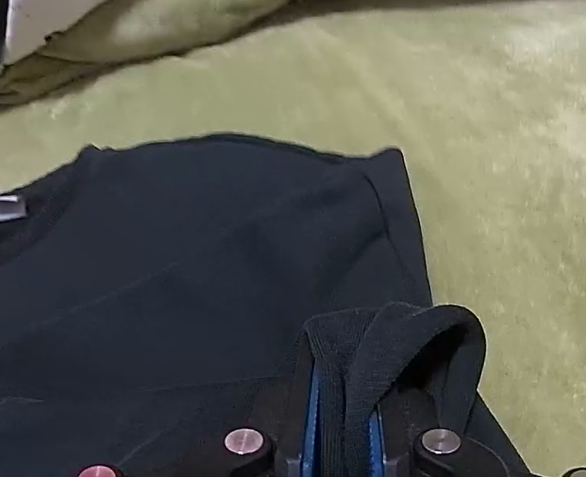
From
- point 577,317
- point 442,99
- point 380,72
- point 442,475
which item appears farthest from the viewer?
point 380,72

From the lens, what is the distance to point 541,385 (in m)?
0.152

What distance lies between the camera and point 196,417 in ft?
0.547

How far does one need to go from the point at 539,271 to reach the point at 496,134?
99 millimetres

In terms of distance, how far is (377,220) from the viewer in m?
0.204

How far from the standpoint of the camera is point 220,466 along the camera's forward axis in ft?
0.246

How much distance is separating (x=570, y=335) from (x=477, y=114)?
155 millimetres

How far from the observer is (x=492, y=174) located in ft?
0.752

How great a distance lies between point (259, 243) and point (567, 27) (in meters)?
0.321

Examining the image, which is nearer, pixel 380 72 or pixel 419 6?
pixel 380 72

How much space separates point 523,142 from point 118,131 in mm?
294

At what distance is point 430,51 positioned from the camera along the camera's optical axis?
0.327 metres

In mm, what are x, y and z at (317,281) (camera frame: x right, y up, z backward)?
(10, -17, -193)

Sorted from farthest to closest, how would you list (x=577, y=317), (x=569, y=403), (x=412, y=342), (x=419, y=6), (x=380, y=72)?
(x=419, y=6) > (x=380, y=72) > (x=577, y=317) > (x=569, y=403) > (x=412, y=342)

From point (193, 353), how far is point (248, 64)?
26.1cm

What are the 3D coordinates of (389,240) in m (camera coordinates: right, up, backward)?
(0.041, -0.001, -0.199)

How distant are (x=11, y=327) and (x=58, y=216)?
0.085 m

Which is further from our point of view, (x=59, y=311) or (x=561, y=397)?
(x=59, y=311)

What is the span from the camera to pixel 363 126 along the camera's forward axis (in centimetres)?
28.0

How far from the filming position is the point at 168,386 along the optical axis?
0.596 ft

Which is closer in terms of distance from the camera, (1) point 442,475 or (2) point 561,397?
(1) point 442,475

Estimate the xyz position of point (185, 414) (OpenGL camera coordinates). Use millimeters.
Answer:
(-42, -66, -169)

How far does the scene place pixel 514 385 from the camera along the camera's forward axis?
0.510 feet
